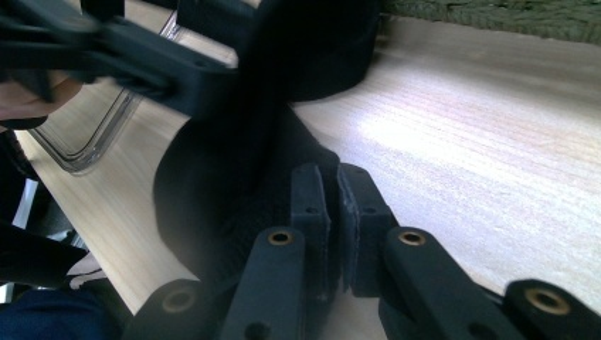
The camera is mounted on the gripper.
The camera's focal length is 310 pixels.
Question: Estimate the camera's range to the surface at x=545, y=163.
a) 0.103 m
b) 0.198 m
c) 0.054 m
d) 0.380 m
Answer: a

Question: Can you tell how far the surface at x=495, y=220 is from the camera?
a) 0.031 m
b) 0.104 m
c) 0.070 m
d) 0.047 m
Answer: b

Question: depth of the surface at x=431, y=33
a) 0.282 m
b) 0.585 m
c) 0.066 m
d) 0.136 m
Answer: d

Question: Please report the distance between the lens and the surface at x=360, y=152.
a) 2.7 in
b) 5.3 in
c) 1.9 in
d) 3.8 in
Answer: b

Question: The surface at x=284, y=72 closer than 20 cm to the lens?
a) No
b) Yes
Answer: b

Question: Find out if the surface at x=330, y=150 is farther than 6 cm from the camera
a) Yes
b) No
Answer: a

